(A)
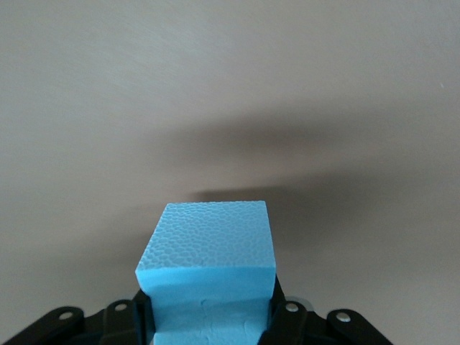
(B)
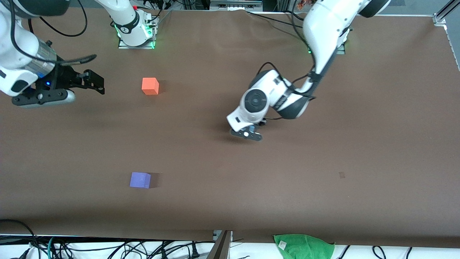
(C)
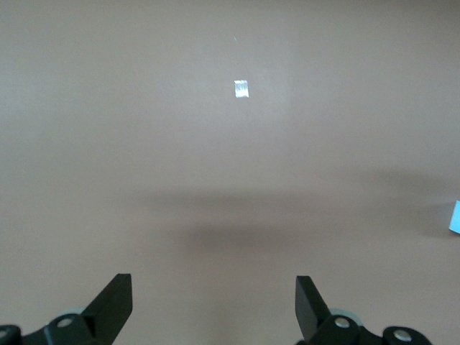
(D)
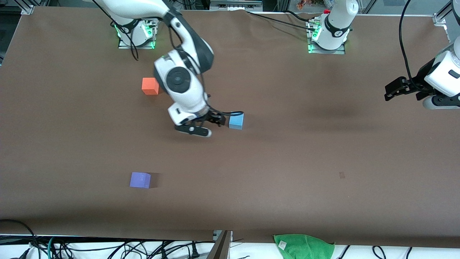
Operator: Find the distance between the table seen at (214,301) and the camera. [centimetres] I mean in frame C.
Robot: 61.5cm
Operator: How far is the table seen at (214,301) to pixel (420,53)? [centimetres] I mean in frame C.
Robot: 64.7cm
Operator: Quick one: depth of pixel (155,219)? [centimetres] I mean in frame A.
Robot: 21.6cm
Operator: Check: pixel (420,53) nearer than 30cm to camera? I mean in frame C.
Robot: Nope
